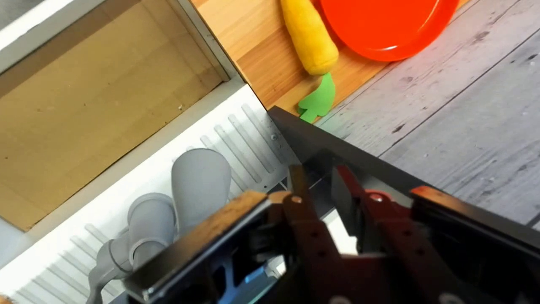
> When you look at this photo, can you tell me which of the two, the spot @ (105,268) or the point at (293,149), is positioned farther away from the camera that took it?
point at (293,149)
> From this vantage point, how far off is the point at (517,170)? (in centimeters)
18.0
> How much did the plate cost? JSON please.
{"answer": "can't tell from the photo"}
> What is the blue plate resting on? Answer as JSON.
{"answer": "The plate is red-orange, not blue; it rests on a wooden surface."}
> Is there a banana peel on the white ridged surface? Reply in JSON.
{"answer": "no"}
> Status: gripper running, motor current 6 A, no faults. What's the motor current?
6 A
